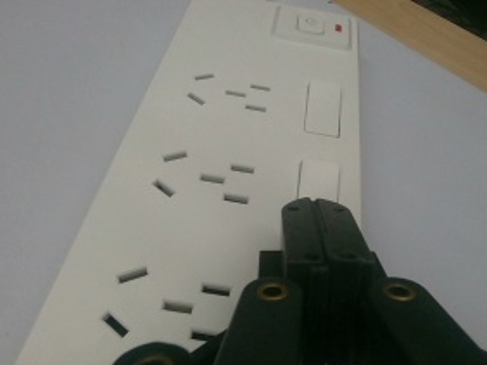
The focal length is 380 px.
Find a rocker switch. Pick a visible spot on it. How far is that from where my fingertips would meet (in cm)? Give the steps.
Where the fingertips would meet: at (300, 229), depth ≈ 11.2 cm
Rocker switch: at (318, 180), depth ≈ 12.9 cm
Ahead = object depth - fingertip depth = 12.9 - 11.2 = 1.7 cm
Right of the fingertips ≈ 0.8 cm
Down from the fingertips ≈ -1.6 cm
Total distance = sqrt(ahead^2 + right^2 + down^2) = sqrt(1.7^2 + 0.8^2 + (-1.6)^2) = 2.5 cm
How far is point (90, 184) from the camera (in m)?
0.147
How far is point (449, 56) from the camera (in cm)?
26.4
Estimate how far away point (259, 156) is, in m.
0.133
